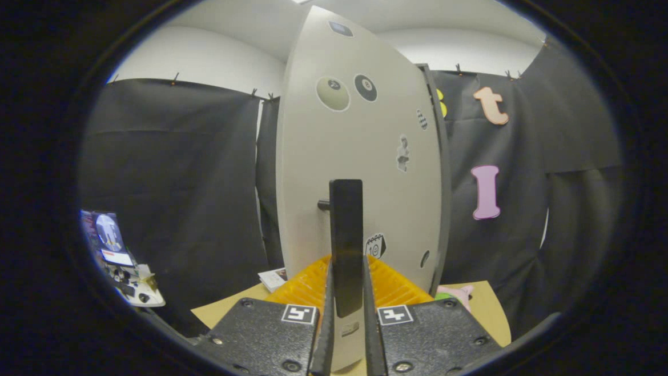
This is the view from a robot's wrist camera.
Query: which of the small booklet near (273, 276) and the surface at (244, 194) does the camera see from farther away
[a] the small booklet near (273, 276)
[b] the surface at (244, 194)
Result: [b]
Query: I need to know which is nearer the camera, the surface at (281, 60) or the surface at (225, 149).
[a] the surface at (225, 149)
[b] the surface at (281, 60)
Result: [a]
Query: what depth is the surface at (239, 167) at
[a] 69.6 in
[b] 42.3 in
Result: [b]
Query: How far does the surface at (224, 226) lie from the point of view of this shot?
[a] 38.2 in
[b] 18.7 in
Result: [a]
